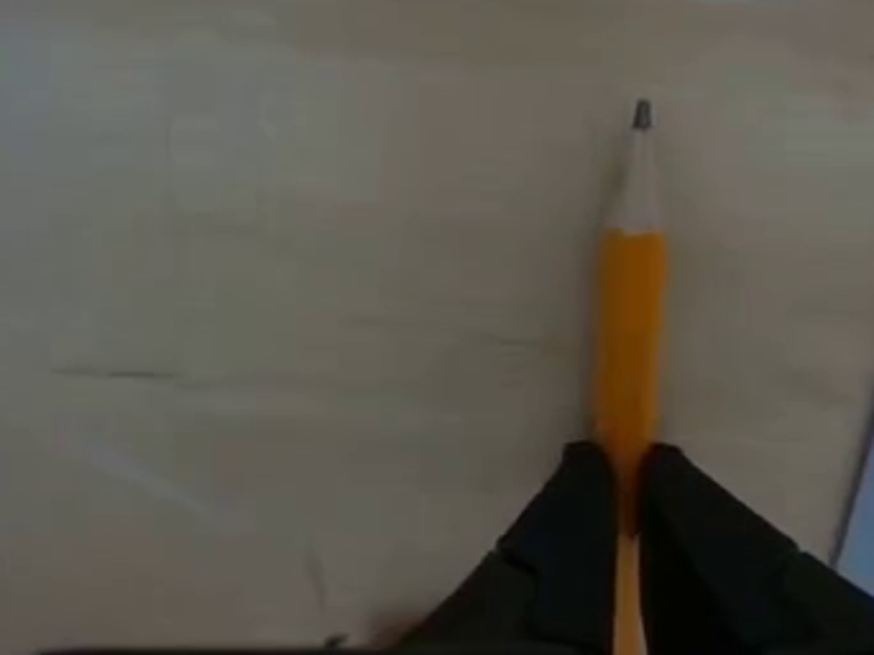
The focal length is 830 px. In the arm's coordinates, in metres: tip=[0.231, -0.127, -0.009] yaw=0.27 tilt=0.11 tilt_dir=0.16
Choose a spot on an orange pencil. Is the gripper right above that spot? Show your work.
Orange pencil: at (629, 290)
Going straight down, the gripper lands at: (621, 484)
Offset right in the picture ≈ 0.000 m
Offset up in the picture ≈ 0.028 m
Picture right, in the arm's axes = (cos(yaw), sin(yaw)) = (cos(0.27), sin(0.27)) = (0.964, 0.267)
Picture up, in the arm's axes = (-sin(yaw), cos(yaw)) = (-0.267, 0.964)
Move = offset right × picture right + offset up × picture up = 0.000 × (0.964, 0.267) + 0.028 × (-0.267, 0.964) = (-0.007, 0.027) m
Goal = tip + move = (0.231, -0.127) + (-0.007, 0.027) = (0.224, -0.100) m
Length of the move = √((-0.007)² + 0.027²) = 0.028 m
Lined up (within 0.02 m)? 0.028 ≥ 0.02, so no
